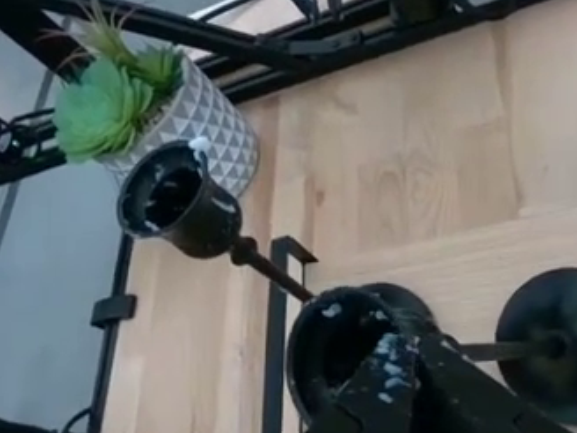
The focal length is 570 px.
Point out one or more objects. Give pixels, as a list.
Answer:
- cup (340, 342)

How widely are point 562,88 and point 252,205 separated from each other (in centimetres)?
31.2

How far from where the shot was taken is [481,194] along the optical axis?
0.47 meters

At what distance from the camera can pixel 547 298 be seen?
25.0cm

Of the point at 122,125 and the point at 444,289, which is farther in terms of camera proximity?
the point at 122,125

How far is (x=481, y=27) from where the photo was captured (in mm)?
549

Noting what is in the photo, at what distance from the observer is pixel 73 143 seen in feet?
1.74

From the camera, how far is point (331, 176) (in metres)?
0.56

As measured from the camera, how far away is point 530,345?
0.24 metres

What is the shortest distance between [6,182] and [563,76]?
28.94 inches

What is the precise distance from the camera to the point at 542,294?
0.25 metres

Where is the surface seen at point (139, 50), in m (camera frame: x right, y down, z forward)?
(-0.139, -0.157, 0.577)

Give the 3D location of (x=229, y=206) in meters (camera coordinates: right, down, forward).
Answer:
(-0.018, -0.003, 0.181)

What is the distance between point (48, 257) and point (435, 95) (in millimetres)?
1874

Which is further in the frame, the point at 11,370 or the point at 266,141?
the point at 11,370

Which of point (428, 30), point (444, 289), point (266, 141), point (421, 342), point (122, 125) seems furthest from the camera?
point (266, 141)

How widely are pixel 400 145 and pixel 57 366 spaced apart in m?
1.63

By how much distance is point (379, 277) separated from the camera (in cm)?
31.6
